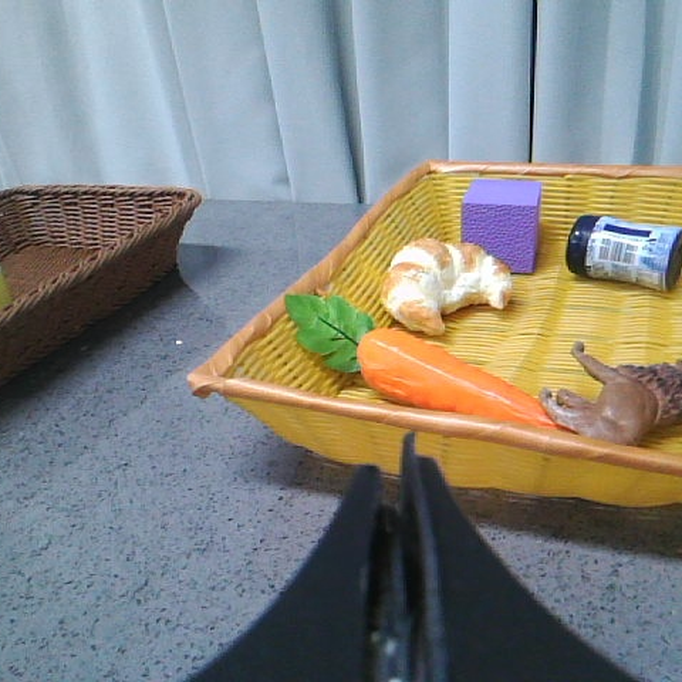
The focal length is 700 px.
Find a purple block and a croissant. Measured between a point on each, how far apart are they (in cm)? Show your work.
Purple block: at (499, 213), depth: about 55.5 cm
Croissant: at (436, 277), depth: about 51.0 cm
Offset in the image plane: about 7.5 cm
Depth offset = 55.5 - 51.0 = 4.5 cm
Distance = sqrt(offset in the image plane^2 + depth offset^2) = sqrt(7.5^2 + 4.5^2) = 8.7 cm
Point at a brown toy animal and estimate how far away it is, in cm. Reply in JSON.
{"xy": [641, 398], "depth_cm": 36.6}
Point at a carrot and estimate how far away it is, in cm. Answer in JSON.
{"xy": [402, 365], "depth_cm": 40.9}
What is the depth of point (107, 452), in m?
0.43
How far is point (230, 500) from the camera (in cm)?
37.9
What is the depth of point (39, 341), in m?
0.51
